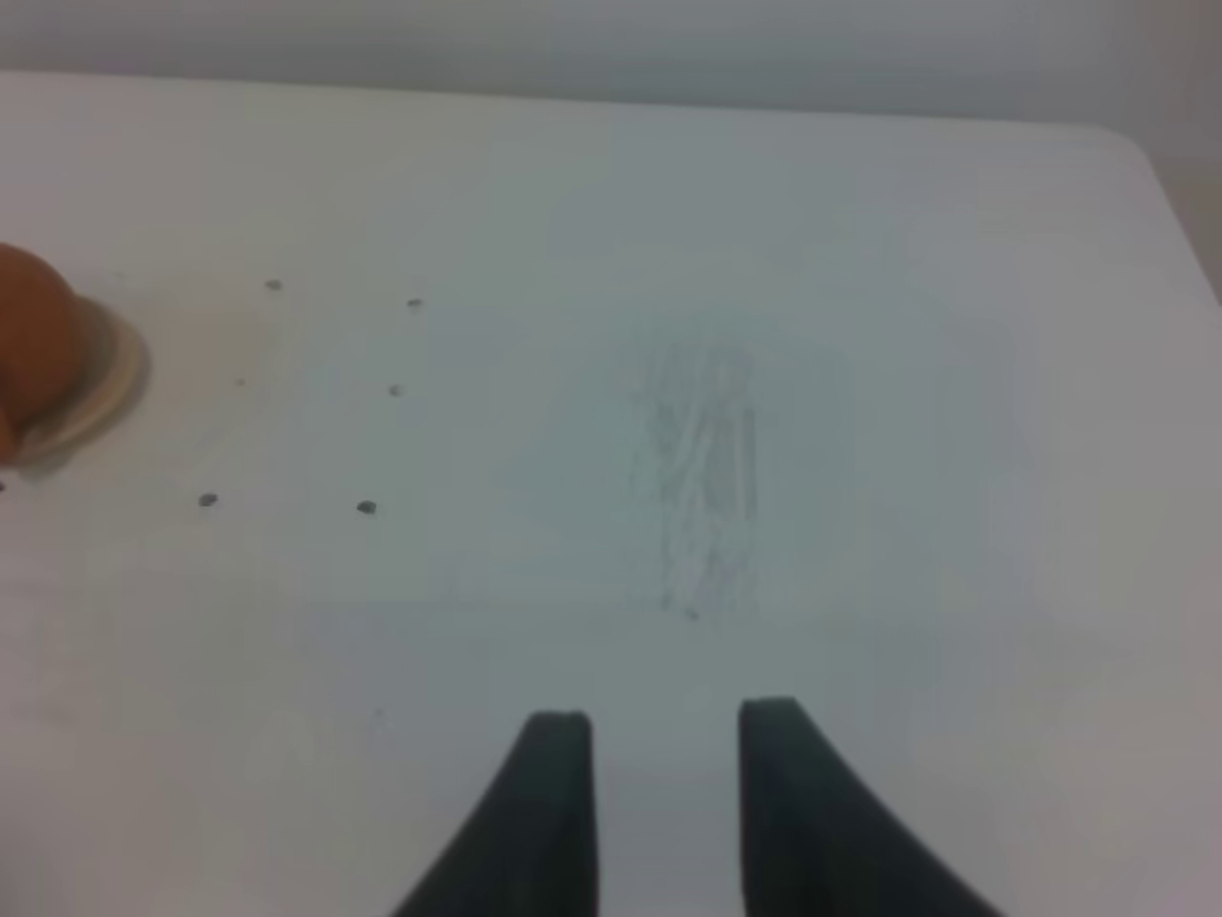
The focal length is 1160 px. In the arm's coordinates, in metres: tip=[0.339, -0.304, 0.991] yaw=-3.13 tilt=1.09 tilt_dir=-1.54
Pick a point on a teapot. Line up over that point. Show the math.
Teapot: at (35, 346)
Going straight down, the gripper lands: below the image
Gap right in the image ≈ -0.234 m
Gap up in the image ≈ 0.287 m
Image right, in the arm's axes = (cos(yaw), sin(yaw)) = (cos(-3.13), sin(-3.13)) = (-1.000, -0.012)
Image up, in the arm's axes = (-sin(yaw), cos(yaw)) = (0.012, -1.000)
Move = gap right × image right + gap up × image up = -0.234 × (-1.000, -0.012) + 0.287 × (0.012, -1.000) = (0.237, -0.284) m
Target = tip + move = (0.339, -0.304) + (0.237, -0.284) = (0.576, -0.588) m
Length of the move = √(0.237² + (-0.284)²) = 0.370 m
Already lined up (within 0.02 m)? 0.370 ≥ 0.02, so no
